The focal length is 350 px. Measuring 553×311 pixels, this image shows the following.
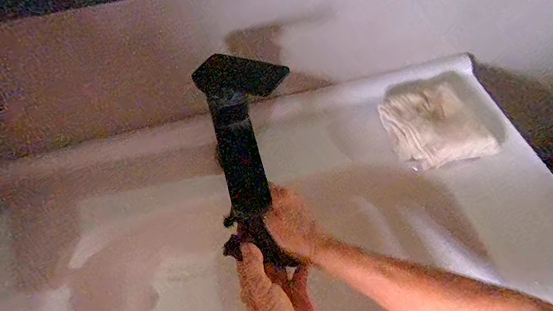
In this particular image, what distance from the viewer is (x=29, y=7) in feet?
1.462

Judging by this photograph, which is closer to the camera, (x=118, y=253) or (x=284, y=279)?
(x=284, y=279)

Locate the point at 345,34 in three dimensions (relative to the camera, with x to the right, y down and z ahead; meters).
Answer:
(0.116, -0.203, 0.594)

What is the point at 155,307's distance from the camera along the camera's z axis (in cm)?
49.9

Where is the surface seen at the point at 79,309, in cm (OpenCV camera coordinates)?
(-24.6, 19.2, 44.1)

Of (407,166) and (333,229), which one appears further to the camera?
(333,229)

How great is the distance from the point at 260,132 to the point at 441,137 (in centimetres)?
26.5

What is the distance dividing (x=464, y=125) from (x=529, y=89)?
0.383 ft

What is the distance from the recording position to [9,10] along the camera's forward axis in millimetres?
434

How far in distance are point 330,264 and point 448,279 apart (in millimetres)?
112

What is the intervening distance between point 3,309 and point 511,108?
2.365 ft

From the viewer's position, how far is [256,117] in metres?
0.557

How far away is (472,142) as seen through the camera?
47.4 centimetres

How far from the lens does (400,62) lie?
0.605 meters

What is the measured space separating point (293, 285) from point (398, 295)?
0.343 ft

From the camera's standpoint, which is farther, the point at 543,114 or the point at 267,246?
the point at 543,114

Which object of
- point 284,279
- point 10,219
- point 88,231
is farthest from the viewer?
point 88,231

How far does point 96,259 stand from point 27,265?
81 millimetres

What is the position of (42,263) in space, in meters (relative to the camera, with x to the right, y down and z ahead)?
(-0.286, 0.132, 0.432)

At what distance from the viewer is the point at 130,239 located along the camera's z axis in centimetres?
51.7

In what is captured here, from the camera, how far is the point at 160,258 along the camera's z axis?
21.00 inches

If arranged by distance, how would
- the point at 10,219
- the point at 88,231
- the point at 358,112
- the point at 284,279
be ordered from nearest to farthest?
1. the point at 284,279
2. the point at 10,219
3. the point at 88,231
4. the point at 358,112

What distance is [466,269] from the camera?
0.445m
